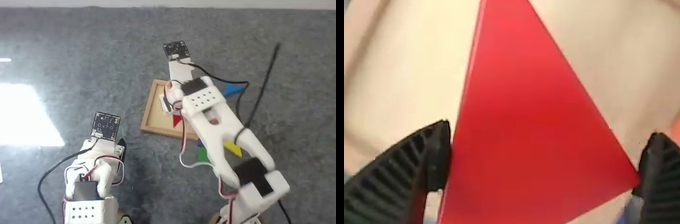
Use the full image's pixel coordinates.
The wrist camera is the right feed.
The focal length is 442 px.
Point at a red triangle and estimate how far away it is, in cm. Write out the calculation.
Pixel: (513, 86)
Edge pixels: (457, 120), (624, 151)
Apparent span = √((624 - 457)² + (151 - 120)²) = 170 px
True span ≈ 4.3 cm
Depth = focal length × true span / apparent span = 442 × 4.3 / 170 = 11.2 cm
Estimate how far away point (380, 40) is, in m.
0.172
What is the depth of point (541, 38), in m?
0.107
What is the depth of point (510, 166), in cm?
11.5
